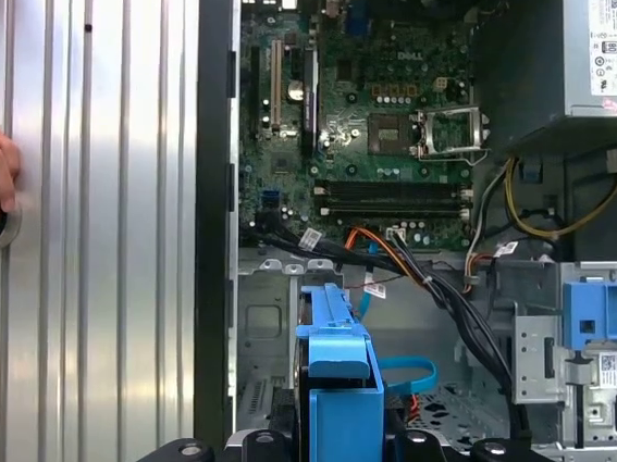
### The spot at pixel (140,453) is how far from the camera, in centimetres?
about 43.0 centimetres

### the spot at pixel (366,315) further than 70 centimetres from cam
no

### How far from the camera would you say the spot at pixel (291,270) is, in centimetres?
about 29.4 centimetres

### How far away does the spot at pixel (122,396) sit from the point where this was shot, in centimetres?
about 43.3 centimetres

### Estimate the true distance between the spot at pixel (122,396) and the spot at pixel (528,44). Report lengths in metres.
about 0.501 metres

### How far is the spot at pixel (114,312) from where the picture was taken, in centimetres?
about 43.8 centimetres

